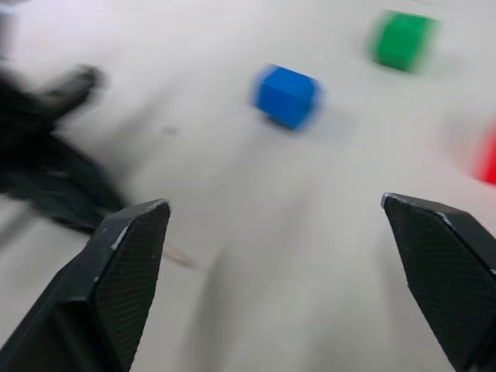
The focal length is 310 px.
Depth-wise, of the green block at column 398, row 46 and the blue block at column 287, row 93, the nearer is the blue block.
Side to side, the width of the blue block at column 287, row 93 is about 3.5 cm.
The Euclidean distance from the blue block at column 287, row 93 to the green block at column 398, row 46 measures 8.7 cm.
